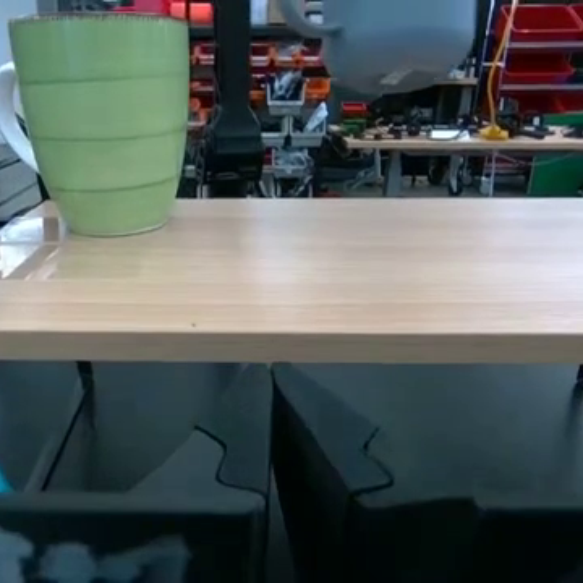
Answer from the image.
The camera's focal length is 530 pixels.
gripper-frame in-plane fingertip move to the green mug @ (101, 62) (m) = 0.063 to the left and 0.071 up
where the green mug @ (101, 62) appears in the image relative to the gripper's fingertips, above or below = above
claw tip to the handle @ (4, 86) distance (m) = 0.264
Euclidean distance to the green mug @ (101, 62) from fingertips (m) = 0.190
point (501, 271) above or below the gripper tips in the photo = above
